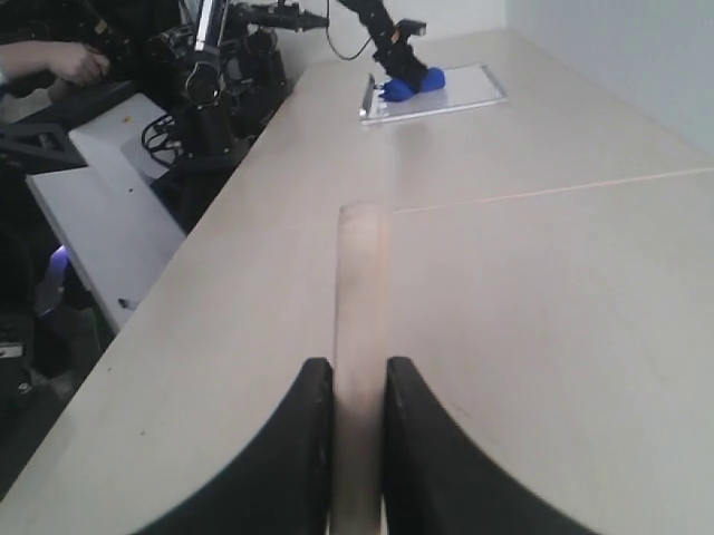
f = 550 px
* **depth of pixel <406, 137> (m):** 1.025
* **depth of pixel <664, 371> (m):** 0.409
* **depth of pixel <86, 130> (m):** 1.252
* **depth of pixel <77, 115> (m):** 1.258
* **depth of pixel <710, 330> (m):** 0.439
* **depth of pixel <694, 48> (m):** 0.717
